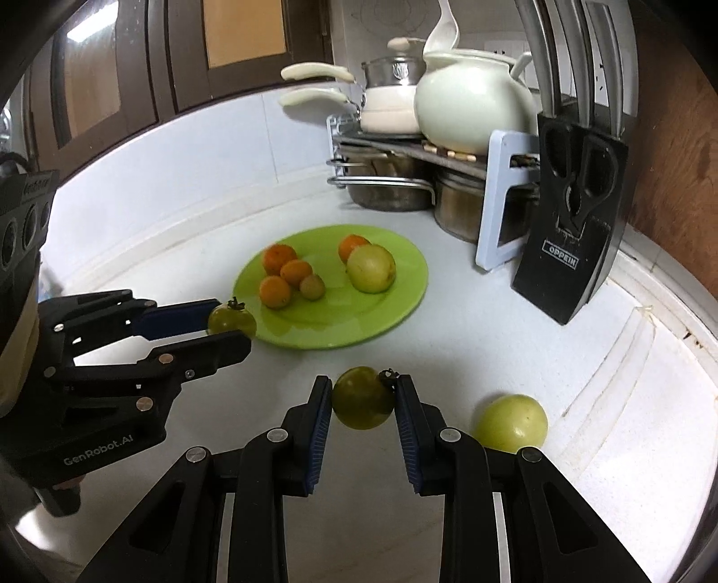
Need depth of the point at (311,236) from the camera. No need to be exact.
~38 centimetres
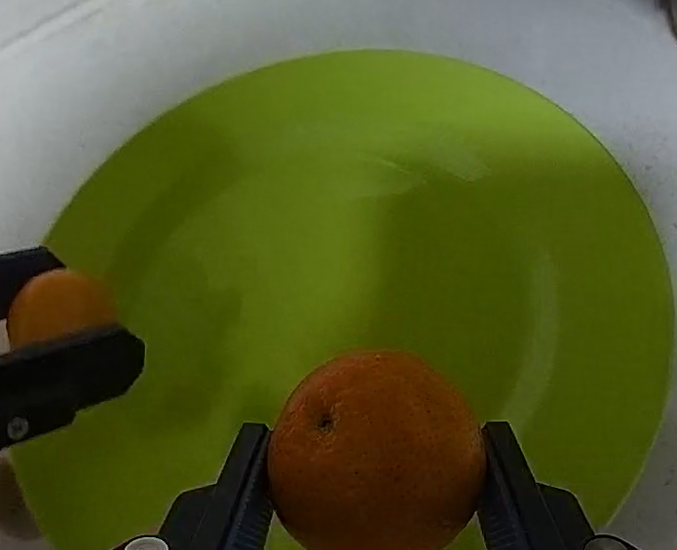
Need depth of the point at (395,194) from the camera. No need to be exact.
~21 centimetres
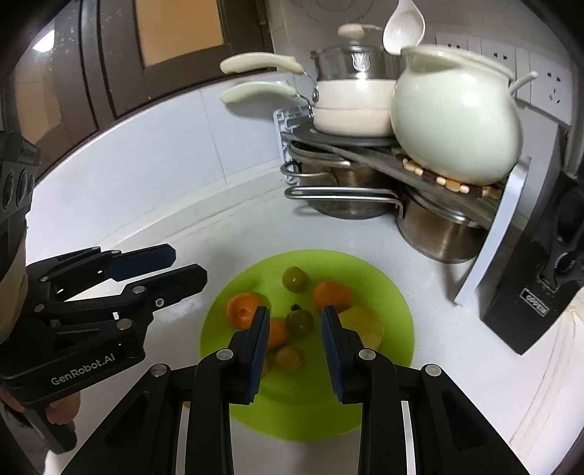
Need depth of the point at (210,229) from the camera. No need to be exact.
~40 centimetres
